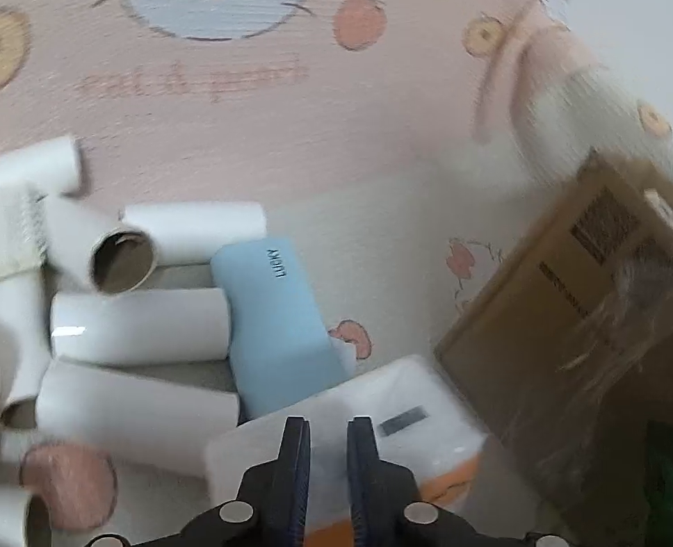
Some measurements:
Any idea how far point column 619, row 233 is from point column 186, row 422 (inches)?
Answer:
~9.5 inches
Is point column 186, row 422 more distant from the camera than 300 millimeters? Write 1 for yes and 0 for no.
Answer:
0
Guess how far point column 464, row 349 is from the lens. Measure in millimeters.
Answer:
~297 millimeters
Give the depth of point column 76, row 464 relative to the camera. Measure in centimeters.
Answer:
~17.7 centimeters
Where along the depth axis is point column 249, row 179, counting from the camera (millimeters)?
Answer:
~385 millimeters
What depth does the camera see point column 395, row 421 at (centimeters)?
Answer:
~13.5 centimeters
